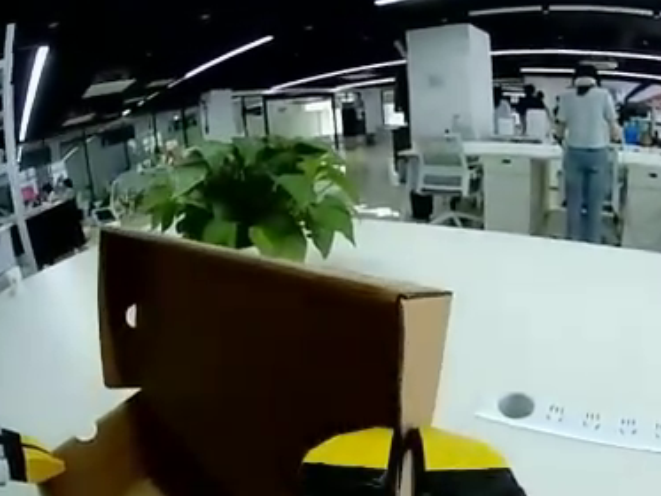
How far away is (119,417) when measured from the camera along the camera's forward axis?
0.976ft

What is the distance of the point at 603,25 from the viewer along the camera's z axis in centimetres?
372.8

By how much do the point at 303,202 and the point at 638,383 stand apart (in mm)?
520

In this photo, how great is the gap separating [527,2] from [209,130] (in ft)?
16.609

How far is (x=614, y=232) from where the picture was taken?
7.593 feet

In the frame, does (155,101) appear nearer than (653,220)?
No

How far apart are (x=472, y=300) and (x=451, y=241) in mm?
302

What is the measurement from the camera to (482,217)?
3.055 meters

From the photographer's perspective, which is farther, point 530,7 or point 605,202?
point 530,7

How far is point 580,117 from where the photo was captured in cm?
196.6

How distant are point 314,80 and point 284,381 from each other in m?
5.763

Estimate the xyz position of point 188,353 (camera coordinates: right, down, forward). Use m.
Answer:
(-0.099, 0.070, 0.236)

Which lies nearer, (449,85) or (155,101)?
(449,85)

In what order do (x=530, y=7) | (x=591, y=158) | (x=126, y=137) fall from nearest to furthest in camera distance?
(x=591, y=158) < (x=530, y=7) < (x=126, y=137)

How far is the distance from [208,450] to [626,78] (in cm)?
651.3

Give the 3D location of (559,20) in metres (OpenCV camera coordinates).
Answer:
(3.141, -3.440, 3.981)

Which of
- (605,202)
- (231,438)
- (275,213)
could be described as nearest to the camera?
(231,438)

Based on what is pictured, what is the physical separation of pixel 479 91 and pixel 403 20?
154.6 cm

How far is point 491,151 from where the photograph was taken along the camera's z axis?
9.185ft

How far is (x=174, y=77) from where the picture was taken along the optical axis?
5358 millimetres

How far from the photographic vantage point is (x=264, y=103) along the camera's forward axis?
5.492 m

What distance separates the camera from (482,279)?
0.651 metres

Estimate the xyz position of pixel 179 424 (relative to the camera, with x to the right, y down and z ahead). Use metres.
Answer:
(-0.131, 0.141, 0.268)
